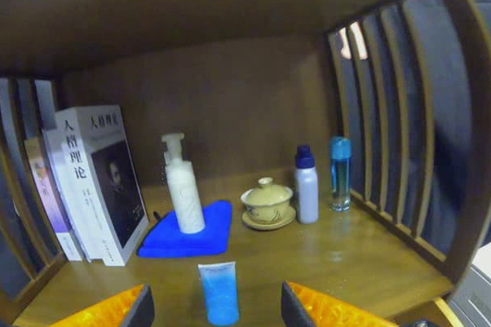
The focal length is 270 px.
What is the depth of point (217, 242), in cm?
37.1
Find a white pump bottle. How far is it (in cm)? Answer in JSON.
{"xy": [178, 168], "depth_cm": 39.2}
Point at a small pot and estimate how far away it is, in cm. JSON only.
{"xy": [265, 201], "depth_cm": 38.8}
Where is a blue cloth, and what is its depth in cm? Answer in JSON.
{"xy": [167, 244], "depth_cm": 38.0}
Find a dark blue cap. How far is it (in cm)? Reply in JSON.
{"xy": [305, 160], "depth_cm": 37.8}
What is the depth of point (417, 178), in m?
0.257
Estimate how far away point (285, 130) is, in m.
0.478
